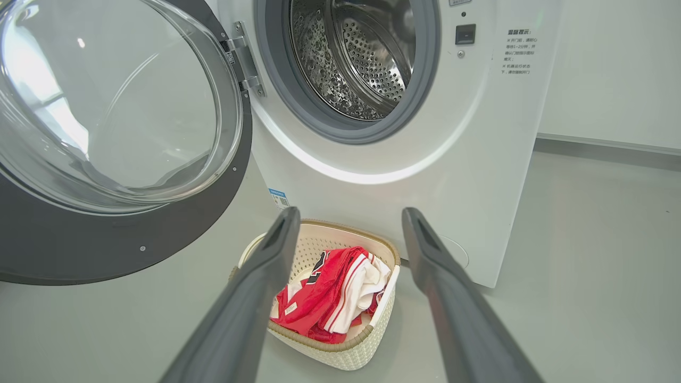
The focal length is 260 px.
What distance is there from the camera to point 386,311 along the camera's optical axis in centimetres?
42.9

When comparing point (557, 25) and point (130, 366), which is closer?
point (557, 25)

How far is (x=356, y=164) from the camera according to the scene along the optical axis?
52.3 centimetres

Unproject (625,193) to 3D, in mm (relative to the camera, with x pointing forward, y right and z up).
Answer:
(680, 802, 48)

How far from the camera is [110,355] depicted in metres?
0.585

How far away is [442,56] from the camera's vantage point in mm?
340

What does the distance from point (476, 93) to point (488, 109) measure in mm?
26

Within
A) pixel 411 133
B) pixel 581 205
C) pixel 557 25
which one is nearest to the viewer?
pixel 557 25

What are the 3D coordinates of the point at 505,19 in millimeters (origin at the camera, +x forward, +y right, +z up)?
(271, 182, 207)

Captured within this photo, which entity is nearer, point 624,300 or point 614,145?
point 624,300

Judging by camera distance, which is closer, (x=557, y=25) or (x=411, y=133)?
(x=557, y=25)

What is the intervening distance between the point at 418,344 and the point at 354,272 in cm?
18.4

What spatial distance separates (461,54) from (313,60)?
305 mm

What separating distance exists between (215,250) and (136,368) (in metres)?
0.360

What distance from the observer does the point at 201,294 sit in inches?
27.29

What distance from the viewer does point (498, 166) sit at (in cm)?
36.9

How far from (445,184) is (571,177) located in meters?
0.651

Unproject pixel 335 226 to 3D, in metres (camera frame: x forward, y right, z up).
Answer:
(0.560, -0.006, -0.033)

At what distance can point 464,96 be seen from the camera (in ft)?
1.146

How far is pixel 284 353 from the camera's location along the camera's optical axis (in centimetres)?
52.8

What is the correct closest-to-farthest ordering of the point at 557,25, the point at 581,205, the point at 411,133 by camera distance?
1. the point at 557,25
2. the point at 411,133
3. the point at 581,205

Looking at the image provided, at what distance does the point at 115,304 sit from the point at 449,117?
94.8 centimetres

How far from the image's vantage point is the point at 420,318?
1.743 feet
